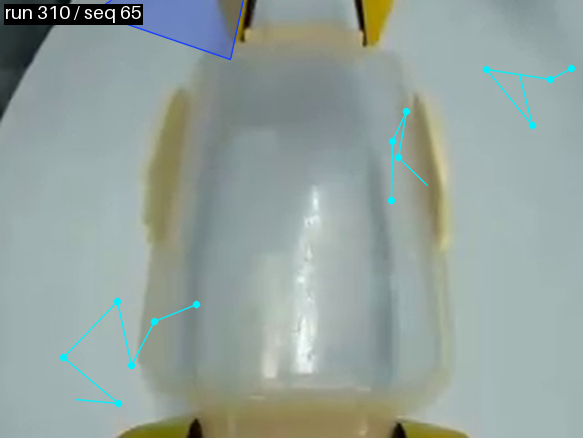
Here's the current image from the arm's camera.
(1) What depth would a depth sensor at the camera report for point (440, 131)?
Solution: Relative to the camera, point (440, 131) sits at a depth of 10.3 inches.
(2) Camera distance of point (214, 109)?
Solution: The range from the camera to point (214, 109) is 9.7 inches.
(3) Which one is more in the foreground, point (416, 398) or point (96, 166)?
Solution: When point (416, 398) and point (96, 166) are compared by distance to the camera, the closer is point (416, 398).
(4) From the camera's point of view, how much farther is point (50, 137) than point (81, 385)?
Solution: The difference in camera distance, point (50, 137) minus point (81, 385), is 2.9 inches.
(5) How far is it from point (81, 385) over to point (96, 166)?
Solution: The segment joining point (81, 385) and point (96, 166) has a length of 5.4 inches.
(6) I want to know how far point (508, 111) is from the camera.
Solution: From the lens, point (508, 111) is about 11.1 inches away.
